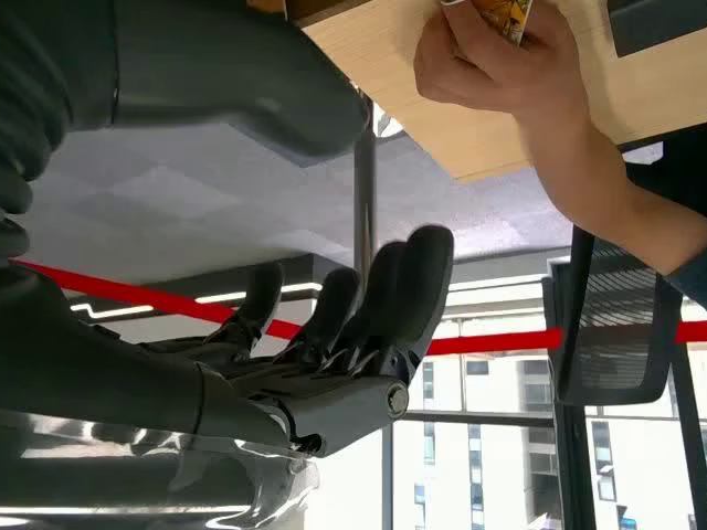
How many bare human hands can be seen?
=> One
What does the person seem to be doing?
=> Holding a small colourful item at a desk
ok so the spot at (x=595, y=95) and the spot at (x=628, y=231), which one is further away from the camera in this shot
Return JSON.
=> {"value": "spot at (x=628, y=231)"}
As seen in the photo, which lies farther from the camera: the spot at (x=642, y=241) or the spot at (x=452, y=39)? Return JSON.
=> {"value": "spot at (x=642, y=241)"}
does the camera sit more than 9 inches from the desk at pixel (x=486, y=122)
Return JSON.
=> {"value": true}
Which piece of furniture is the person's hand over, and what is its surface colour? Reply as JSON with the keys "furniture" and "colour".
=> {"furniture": "desk", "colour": "light wood"}
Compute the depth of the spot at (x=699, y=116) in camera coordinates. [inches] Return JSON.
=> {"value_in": 15.4}
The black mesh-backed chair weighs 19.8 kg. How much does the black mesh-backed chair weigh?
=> 19.8 kg
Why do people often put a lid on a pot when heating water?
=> A lid keeps the heat in, so the water boils sooner.
